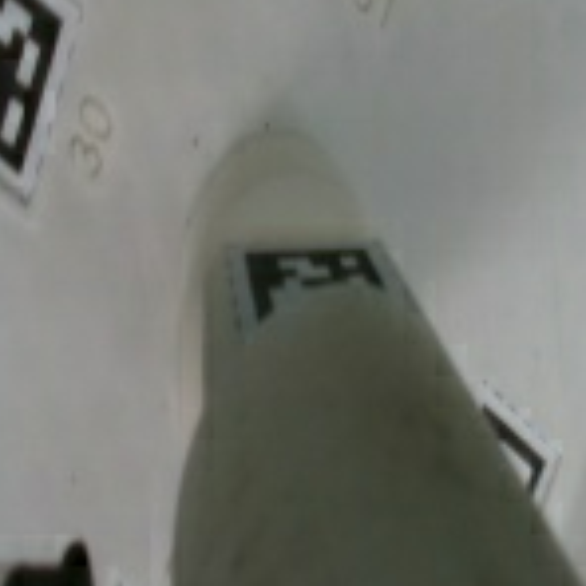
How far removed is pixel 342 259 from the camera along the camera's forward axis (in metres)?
0.100

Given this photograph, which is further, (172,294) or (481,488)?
(172,294)

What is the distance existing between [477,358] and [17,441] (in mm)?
104

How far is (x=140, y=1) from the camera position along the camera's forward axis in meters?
0.125

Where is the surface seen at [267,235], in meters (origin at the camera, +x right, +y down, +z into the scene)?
(-0.005, -0.007, 0.132)

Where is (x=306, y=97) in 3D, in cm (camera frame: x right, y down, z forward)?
(0.3, -2.3, 13.2)

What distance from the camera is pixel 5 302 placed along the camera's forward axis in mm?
131

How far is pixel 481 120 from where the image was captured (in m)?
0.139

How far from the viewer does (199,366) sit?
13.7 cm

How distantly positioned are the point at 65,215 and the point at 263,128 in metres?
0.042

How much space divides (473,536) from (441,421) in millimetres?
12

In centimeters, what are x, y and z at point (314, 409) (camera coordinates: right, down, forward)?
(0.2, 0.7, 6.3)

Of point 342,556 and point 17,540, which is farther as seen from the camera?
point 17,540

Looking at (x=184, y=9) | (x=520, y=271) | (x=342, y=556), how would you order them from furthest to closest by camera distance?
(x=520, y=271) > (x=184, y=9) > (x=342, y=556)

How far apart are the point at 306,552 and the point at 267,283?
42 mm

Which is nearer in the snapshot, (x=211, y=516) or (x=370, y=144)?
(x=211, y=516)

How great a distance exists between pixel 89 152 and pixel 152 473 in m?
0.042

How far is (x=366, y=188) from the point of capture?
0.138 metres

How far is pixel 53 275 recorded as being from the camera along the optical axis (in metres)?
0.132

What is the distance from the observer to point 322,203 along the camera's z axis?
0.440 feet

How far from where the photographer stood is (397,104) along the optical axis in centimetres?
13.5

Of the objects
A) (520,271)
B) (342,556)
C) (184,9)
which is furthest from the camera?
(520,271)

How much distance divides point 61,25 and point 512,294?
0.343 ft
